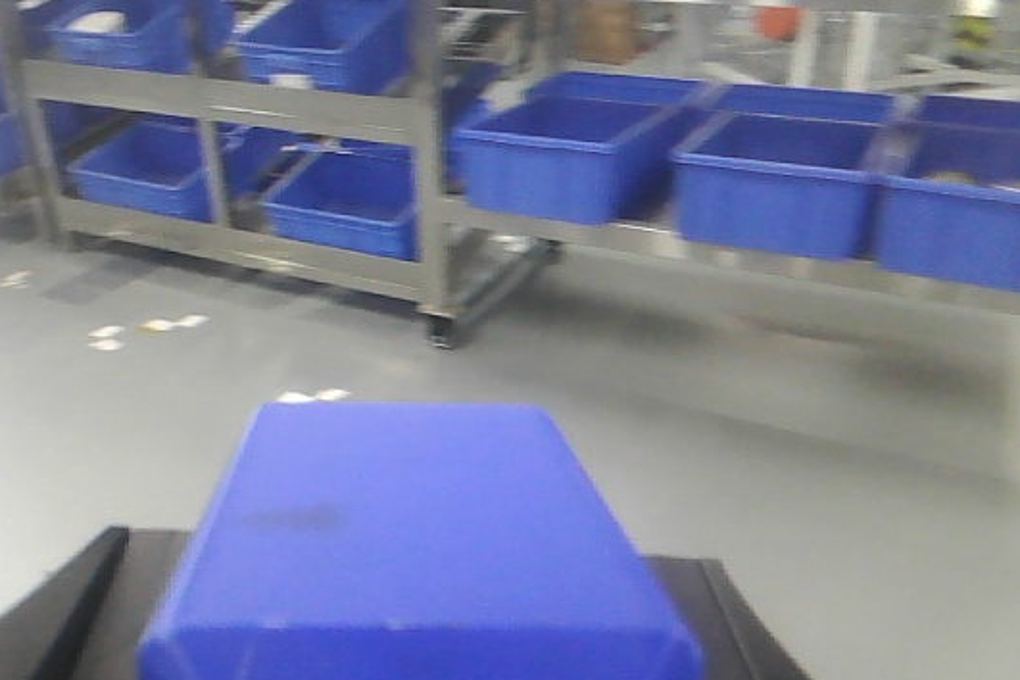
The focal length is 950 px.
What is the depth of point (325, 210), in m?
2.69
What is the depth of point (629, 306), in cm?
246.1
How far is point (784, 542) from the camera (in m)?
1.64
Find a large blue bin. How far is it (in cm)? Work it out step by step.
Position in the image: (417, 657)
Edge pixels: (141, 655), (700, 655)
Apparent span = 700 - 141 = 559 px
True span: about 4.5 cm
Distance = focal length * true span / apparent span = 950 * 4.5 / 559 = 7.6 cm
